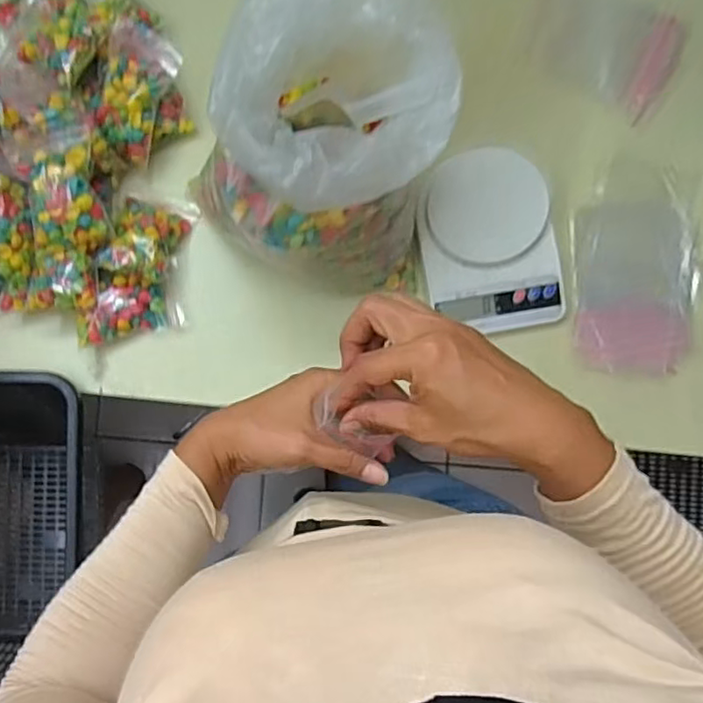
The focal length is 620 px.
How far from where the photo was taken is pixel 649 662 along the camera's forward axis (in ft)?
0.817

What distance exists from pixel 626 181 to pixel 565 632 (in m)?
0.579

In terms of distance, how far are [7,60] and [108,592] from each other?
0.605m

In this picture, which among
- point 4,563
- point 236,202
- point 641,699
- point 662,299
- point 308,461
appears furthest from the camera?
point 4,563

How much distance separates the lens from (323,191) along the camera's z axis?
1.616 feet

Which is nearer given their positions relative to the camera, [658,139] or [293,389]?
[293,389]

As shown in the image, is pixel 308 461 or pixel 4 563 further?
pixel 4 563

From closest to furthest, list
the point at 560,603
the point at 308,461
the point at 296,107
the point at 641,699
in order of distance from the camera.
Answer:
the point at 641,699
the point at 560,603
the point at 308,461
the point at 296,107

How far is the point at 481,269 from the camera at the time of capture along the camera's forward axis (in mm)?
677

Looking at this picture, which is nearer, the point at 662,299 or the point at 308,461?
the point at 308,461

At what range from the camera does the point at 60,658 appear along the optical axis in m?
0.345

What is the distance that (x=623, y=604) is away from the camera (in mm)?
275

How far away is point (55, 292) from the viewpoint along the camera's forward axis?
61.0 cm

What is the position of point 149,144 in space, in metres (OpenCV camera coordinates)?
(-0.222, -0.215, 0.670)

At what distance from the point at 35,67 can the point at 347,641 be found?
693 mm

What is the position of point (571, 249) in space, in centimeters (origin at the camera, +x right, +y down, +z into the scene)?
(20.7, -9.2, 70.6)

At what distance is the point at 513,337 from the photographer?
28.27 inches

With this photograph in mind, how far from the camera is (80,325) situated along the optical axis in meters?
0.635

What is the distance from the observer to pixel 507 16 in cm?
74.0

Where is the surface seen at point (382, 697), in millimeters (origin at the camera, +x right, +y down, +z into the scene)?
(10, 132, 226)

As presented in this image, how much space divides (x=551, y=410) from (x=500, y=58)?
487 millimetres

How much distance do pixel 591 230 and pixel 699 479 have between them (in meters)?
1.018

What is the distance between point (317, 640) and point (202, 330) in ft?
1.581
